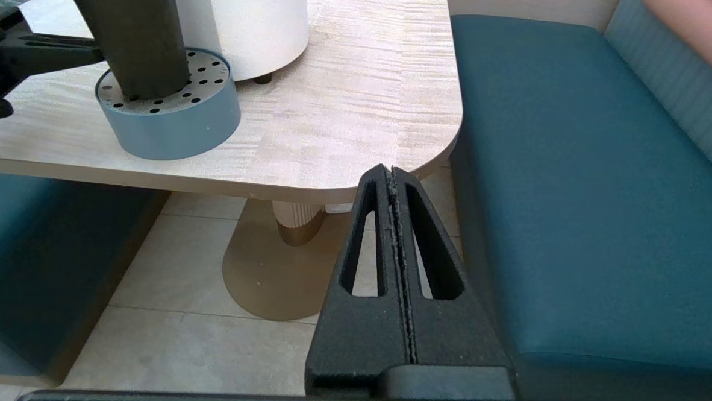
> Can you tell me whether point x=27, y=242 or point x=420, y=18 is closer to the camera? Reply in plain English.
It's point x=420, y=18.
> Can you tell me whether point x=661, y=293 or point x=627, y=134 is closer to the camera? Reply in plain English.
It's point x=661, y=293.
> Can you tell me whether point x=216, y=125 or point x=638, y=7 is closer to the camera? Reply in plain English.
It's point x=216, y=125.
